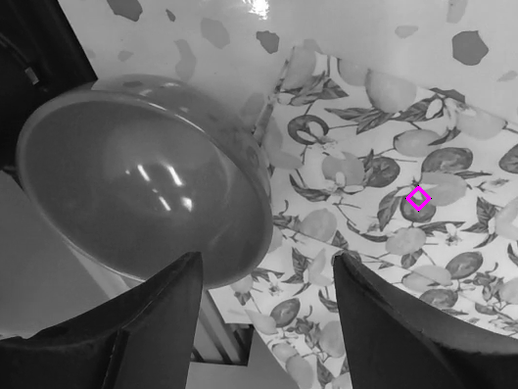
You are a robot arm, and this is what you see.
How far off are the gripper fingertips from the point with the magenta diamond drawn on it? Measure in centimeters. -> From the end effector fingertips to the point with the magenta diamond drawn on it it is 10.3 cm.
